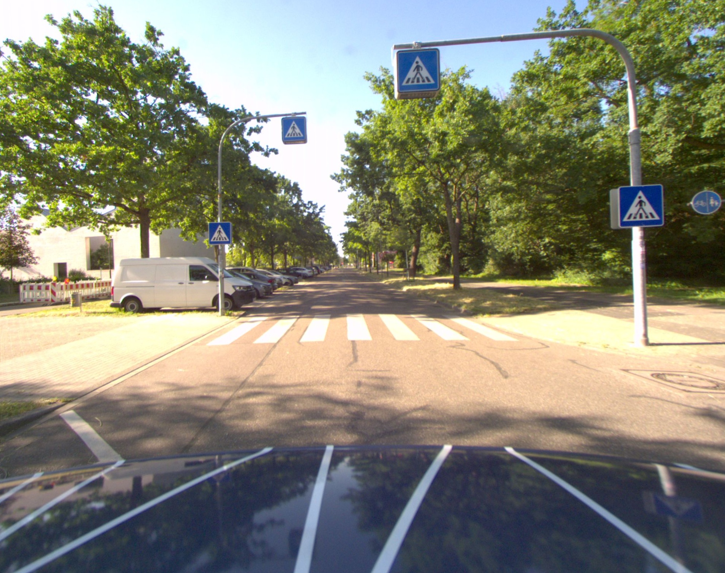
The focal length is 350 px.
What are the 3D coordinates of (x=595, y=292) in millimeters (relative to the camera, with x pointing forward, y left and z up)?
(15949, -9833, -213)

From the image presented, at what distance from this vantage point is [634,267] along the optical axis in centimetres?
1860

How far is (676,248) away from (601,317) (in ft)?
34.1

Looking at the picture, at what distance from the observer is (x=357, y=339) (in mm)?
7923

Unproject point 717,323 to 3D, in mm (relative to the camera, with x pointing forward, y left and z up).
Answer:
(9152, -8333, -843)

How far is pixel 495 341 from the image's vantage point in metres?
8.07

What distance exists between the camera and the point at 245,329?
9.62 m

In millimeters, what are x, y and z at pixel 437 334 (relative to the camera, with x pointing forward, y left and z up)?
(8714, -1766, -1143)

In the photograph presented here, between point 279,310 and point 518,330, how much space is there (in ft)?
27.9

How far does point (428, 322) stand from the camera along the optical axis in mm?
10666

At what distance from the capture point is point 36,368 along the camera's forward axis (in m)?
5.91

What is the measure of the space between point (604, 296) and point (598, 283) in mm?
4950

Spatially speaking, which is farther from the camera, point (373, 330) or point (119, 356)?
point (373, 330)

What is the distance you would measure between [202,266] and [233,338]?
503 cm

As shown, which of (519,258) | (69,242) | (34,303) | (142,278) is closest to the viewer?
(142,278)

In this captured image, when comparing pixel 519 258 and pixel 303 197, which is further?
pixel 303 197

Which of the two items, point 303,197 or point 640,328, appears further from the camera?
point 303,197

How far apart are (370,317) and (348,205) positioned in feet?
89.9

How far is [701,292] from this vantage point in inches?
598

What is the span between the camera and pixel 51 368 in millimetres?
5952

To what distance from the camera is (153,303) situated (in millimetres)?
12008

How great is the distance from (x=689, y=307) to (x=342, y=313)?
10.5 m

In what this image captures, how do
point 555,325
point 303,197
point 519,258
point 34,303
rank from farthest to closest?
point 303,197 → point 519,258 → point 34,303 → point 555,325
